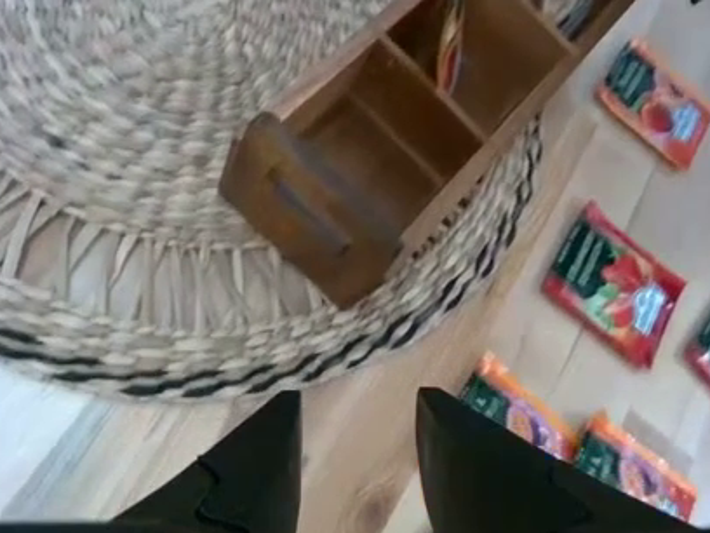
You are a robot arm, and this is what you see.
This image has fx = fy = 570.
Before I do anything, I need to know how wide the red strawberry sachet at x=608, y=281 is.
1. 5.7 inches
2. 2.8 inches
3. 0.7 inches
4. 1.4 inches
2
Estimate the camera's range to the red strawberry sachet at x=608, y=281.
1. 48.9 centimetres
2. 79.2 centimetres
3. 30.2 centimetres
3
